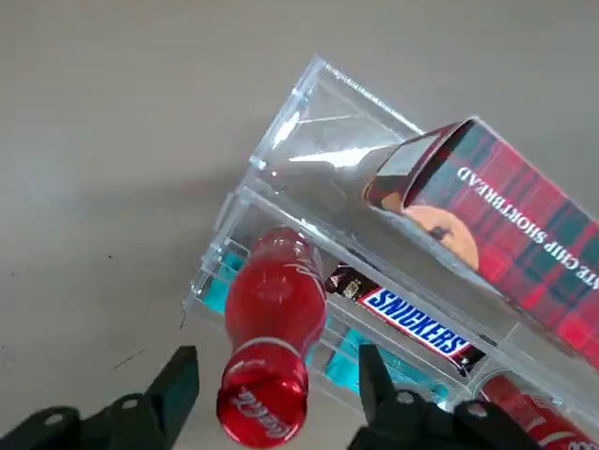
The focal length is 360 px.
### How far is the Coca-Cola bottle seen at (270, 333) from where the picture was taken, in inches? Use a full sentence.
From where the picture was taken, the Coca-Cola bottle seen at (270, 333) is about 5.1 inches away.

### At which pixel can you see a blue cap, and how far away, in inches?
I'd need a view that shows the blue cap, and this one doesn't.

